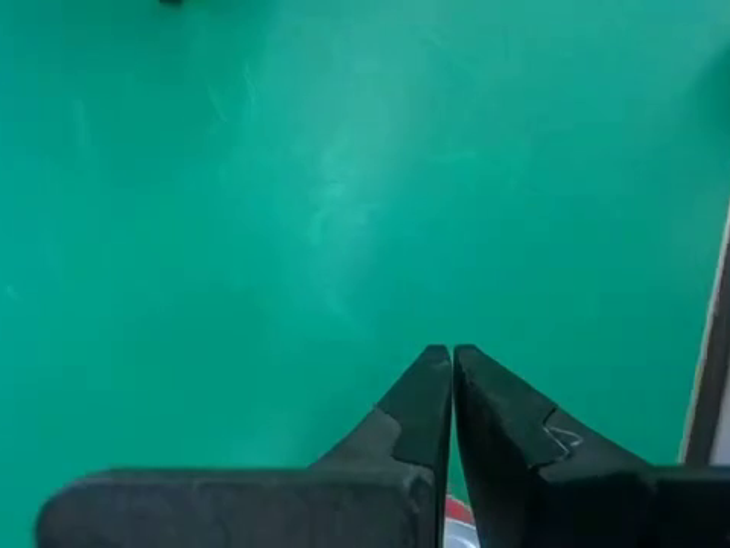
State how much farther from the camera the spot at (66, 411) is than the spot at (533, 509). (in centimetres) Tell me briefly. Roughly 14.9 cm.
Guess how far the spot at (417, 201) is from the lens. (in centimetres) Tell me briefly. Depth: 23.5 cm.
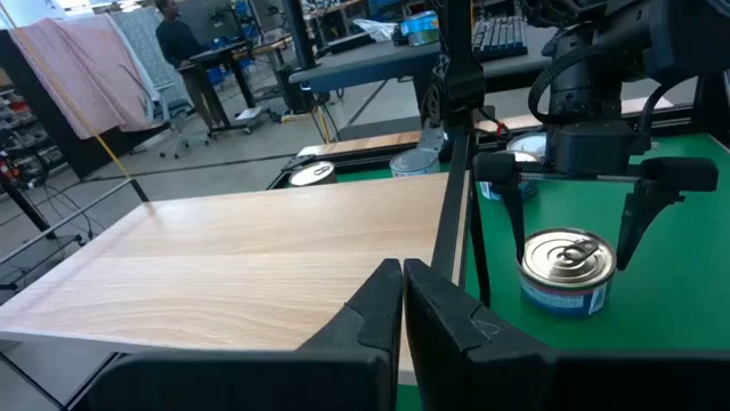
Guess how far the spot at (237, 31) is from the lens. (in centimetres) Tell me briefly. Depth: 382.8 cm.
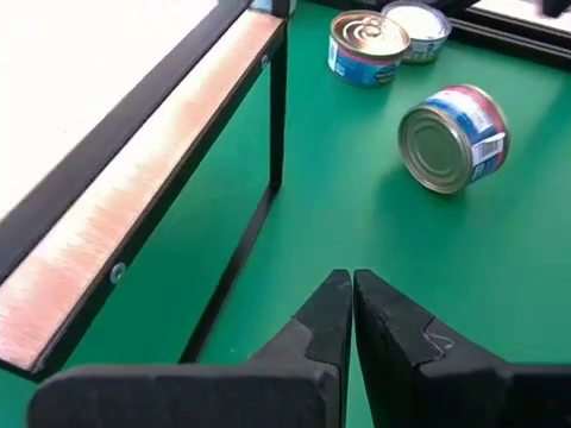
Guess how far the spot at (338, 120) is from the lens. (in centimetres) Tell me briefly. Depth: 38.1 cm.
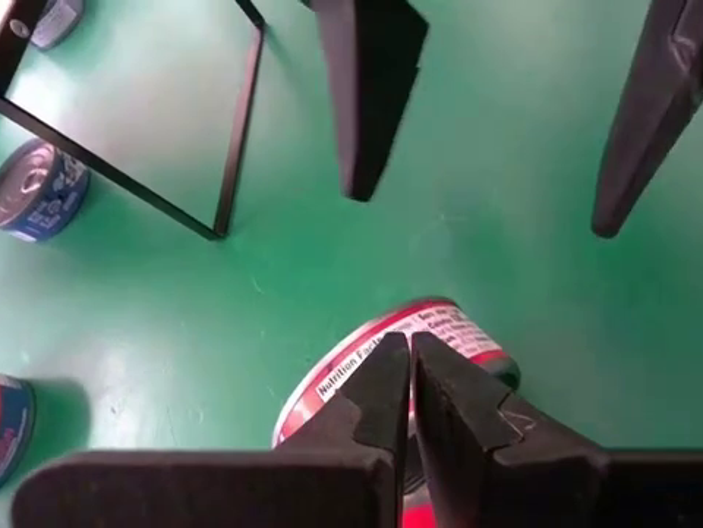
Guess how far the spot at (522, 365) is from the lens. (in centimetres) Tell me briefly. Depth: 19.7 cm.
